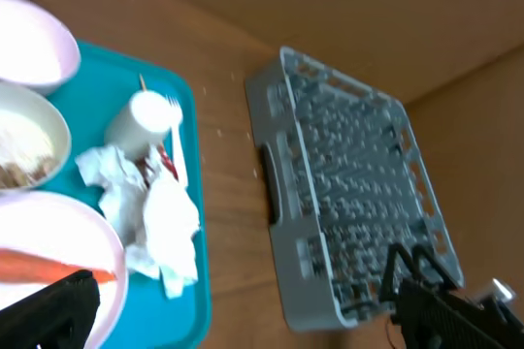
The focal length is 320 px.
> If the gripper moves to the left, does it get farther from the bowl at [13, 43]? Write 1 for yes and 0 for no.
0
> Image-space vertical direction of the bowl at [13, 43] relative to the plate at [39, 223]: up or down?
up
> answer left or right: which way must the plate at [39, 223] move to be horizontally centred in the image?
right
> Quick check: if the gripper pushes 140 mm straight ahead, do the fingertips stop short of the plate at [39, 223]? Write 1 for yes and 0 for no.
1
